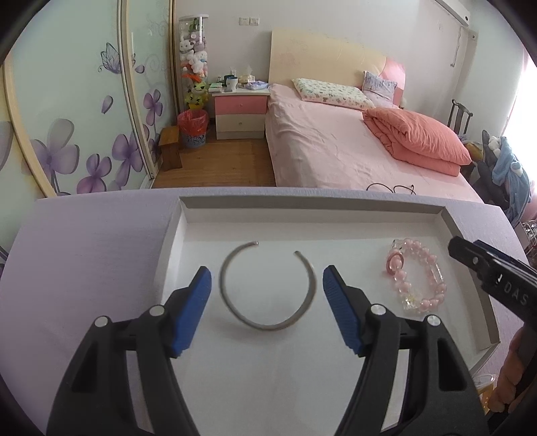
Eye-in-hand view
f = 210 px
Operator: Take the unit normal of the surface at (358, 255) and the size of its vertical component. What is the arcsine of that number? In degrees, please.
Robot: 88 deg
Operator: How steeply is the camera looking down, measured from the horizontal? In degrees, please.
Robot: 49 deg
